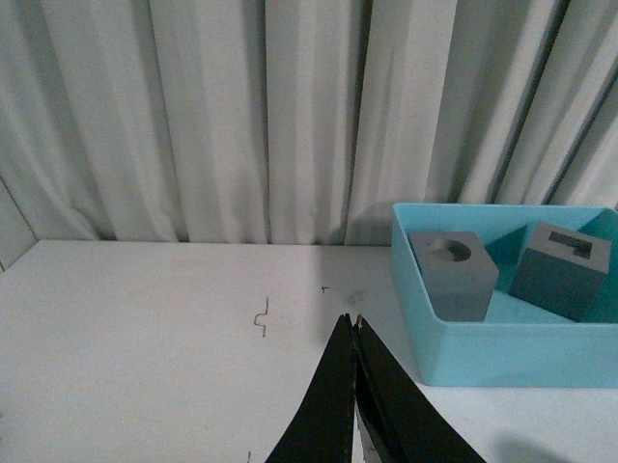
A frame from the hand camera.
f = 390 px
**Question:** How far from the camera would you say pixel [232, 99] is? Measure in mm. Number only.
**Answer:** 488

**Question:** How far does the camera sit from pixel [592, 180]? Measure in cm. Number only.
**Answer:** 55.6

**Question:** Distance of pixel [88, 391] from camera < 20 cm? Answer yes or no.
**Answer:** No.

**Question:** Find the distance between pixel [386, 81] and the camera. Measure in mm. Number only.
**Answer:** 458

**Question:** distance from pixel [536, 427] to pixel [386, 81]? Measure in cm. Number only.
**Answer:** 40.3

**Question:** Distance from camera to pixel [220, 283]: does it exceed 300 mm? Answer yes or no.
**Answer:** Yes.

